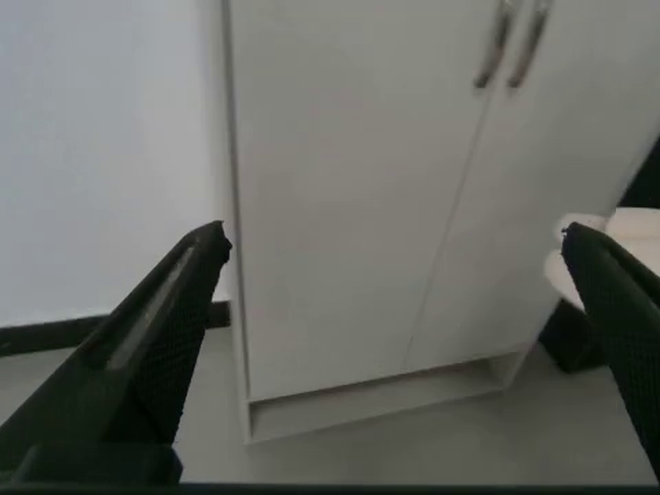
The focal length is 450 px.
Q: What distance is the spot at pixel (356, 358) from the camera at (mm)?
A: 726
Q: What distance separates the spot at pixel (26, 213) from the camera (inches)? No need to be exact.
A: 29
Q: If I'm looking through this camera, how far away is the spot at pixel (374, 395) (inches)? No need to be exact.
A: 34
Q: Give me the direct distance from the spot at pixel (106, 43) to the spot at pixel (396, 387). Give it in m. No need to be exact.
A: 0.75
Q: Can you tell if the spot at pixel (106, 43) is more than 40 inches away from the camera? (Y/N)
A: N
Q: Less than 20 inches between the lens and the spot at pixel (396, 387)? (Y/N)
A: N
